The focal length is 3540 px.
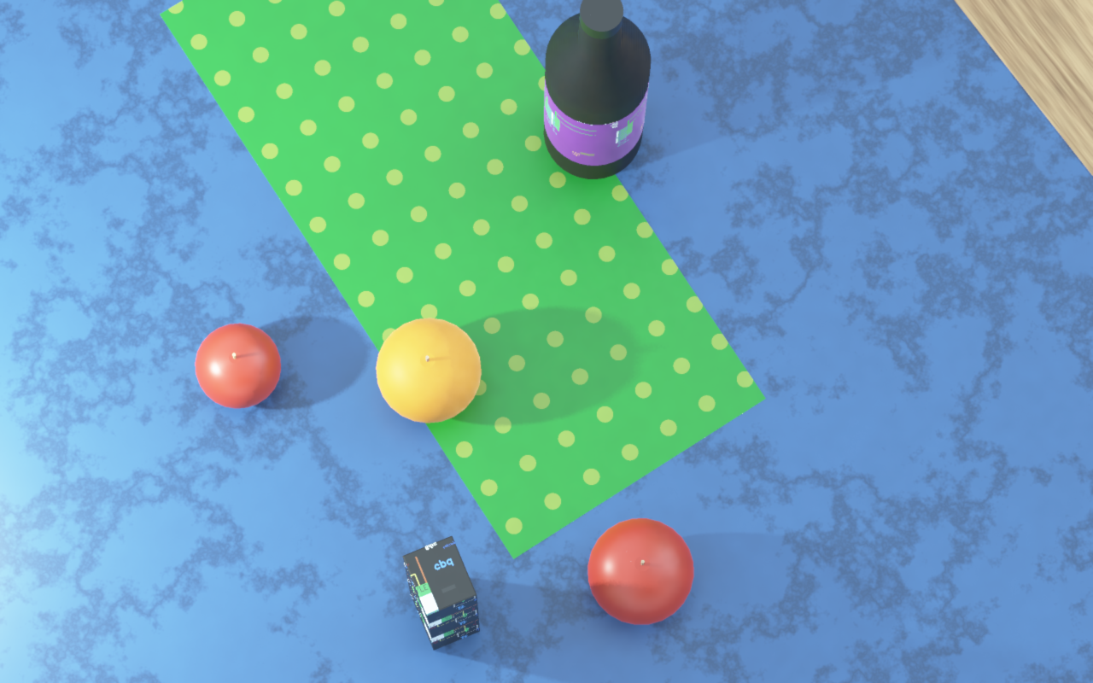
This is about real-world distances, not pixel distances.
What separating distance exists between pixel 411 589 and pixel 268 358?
20.7 centimetres

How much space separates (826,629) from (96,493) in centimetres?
55.5

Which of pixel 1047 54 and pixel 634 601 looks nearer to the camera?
pixel 634 601

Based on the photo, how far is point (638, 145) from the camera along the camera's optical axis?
269.6 cm

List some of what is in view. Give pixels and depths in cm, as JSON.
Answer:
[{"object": "bottle", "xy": [595, 90], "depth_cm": 251.2}]

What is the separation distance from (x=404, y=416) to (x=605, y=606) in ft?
0.682

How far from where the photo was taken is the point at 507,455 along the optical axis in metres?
2.665

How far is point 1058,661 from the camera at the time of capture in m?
2.634

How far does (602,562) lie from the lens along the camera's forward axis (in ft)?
8.483

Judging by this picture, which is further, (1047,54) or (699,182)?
(1047,54)

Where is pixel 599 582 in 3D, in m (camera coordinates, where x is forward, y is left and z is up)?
(2.588, -0.038, -0.176)

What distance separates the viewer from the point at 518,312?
268.9cm

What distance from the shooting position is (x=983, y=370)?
2682 mm

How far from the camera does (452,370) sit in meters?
2.609

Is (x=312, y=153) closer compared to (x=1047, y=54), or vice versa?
(x=312, y=153)

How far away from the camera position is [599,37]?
2437mm

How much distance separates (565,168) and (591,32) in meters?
0.288

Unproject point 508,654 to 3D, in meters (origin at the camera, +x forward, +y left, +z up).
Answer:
(2.632, 0.028, -0.233)
